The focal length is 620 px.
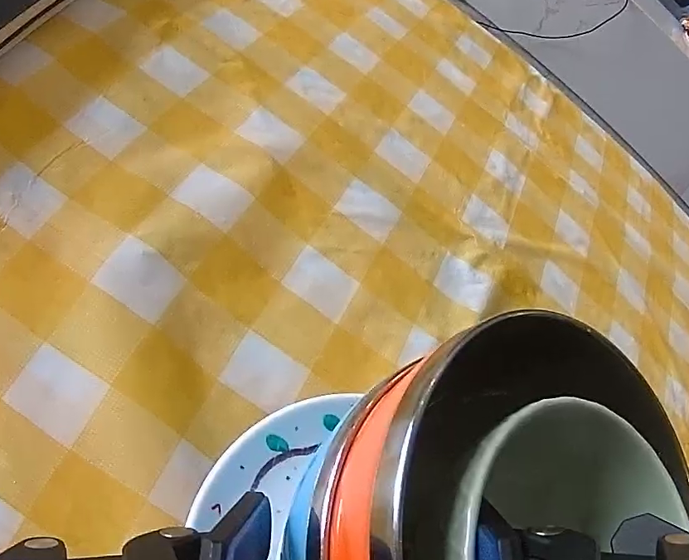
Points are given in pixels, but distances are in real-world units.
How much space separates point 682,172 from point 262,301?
5.159ft

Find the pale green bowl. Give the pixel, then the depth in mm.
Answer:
(562, 469), 158 mm

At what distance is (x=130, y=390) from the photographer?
211mm

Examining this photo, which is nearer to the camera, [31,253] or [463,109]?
[31,253]

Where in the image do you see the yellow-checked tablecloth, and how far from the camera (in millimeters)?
(214, 195), 271 millimeters

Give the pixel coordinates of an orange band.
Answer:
(363,518)

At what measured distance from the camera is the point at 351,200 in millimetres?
312

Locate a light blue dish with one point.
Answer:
(298, 535)

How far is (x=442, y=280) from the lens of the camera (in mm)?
316

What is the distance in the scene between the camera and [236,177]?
28.2 centimetres

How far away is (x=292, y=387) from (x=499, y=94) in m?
0.302

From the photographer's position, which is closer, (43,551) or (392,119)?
(43,551)

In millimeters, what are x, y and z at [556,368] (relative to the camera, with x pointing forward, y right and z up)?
(158, 57, -23)

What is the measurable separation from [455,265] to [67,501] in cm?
22.5

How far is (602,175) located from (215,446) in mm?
386

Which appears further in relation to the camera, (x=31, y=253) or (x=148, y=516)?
(x=31, y=253)

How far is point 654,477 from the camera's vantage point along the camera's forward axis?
0.154 metres

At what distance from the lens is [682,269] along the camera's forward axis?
0.471 metres

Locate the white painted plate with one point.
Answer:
[239, 477]

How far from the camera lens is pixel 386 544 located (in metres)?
0.103

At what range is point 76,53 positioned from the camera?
27.3 cm

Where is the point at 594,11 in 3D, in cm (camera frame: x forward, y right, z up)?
(130.0, 58.2, 66.0)
